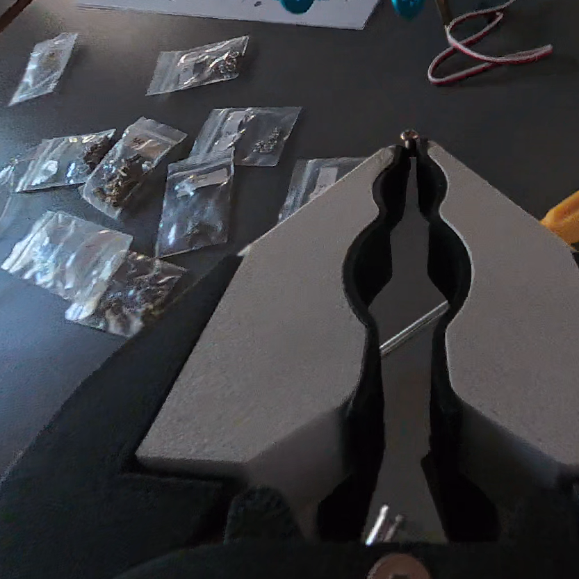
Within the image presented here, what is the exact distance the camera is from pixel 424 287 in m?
0.23

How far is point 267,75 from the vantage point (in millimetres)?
335

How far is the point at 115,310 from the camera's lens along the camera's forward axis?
0.984 ft

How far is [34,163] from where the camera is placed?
393 mm

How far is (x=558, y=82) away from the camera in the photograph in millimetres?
237

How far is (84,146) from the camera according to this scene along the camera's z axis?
1.239ft

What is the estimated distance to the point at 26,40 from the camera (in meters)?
0.49

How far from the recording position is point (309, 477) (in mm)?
76

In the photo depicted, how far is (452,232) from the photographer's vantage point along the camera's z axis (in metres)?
0.10
